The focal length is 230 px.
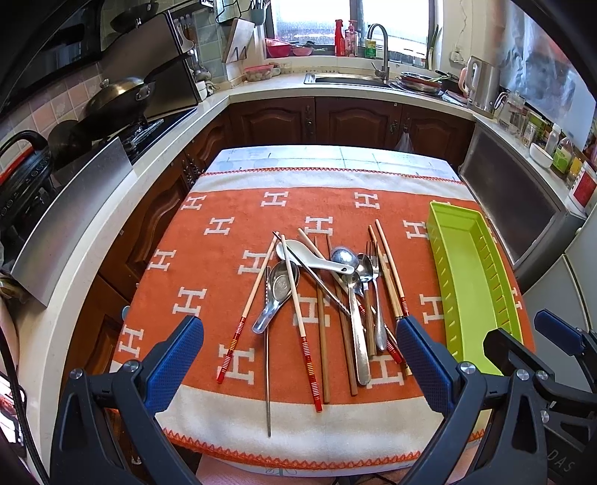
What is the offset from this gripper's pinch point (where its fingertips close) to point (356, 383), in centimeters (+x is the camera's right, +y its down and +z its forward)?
(6.7, 11.3, 9.4)

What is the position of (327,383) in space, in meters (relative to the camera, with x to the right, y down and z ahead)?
(0.033, 0.145, 0.225)

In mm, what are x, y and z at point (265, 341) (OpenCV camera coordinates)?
(-38, 105, 261)

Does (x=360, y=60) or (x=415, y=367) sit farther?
(x=360, y=60)

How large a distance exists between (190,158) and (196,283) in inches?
17.27

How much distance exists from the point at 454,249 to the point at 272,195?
1.159 feet

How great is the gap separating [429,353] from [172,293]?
337mm

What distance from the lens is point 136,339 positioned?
25.9 cm

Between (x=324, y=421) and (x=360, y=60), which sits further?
(x=360, y=60)

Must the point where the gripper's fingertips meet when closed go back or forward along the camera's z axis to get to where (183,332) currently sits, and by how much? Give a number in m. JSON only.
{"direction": "back", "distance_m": 0.040}

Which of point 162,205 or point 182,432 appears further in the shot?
point 162,205

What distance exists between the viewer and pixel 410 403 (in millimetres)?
199

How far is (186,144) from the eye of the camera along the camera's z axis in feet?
1.691

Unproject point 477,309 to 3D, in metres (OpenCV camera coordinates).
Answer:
(0.272, 0.085, 0.260)

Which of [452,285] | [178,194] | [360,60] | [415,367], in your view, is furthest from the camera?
[360,60]

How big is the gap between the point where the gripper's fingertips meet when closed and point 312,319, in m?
0.157

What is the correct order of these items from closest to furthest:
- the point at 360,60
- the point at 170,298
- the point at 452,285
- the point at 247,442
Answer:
the point at 247,442
the point at 452,285
the point at 170,298
the point at 360,60

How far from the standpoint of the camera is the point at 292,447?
0.591 feet

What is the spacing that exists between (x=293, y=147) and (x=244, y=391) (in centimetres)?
56.6

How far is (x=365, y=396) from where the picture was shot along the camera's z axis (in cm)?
21.3

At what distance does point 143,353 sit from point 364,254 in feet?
1.150

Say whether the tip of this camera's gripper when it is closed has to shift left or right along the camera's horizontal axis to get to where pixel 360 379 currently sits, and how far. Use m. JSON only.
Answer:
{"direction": "right", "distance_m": 0.070}

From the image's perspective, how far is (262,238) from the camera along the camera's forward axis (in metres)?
0.366

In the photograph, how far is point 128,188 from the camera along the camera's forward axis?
1.116 feet

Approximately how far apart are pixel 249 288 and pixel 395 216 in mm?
280

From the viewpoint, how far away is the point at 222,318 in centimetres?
28.3

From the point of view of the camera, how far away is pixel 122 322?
0.339 metres
